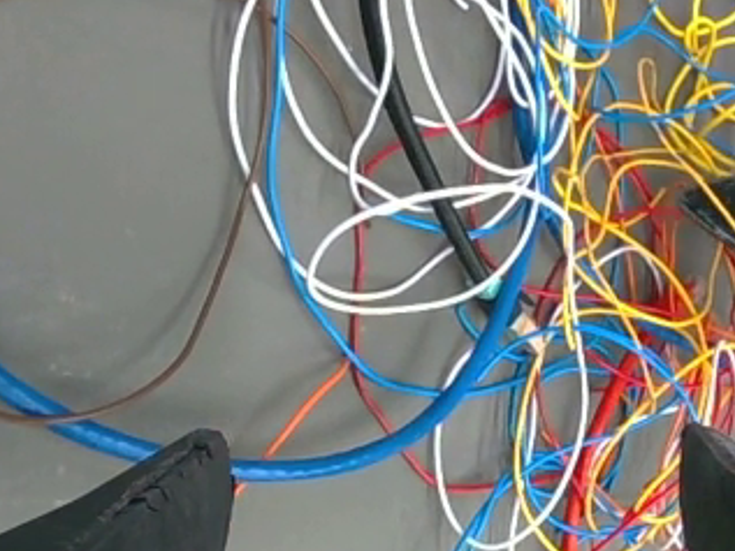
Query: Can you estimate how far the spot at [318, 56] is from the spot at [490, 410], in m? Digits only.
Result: 0.136
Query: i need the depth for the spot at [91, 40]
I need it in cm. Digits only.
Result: 23.5
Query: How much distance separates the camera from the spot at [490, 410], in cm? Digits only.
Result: 32.3
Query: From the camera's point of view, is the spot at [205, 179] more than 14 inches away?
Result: No.
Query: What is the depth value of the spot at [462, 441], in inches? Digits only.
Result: 12.4
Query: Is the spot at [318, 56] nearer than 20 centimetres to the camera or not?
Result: No.
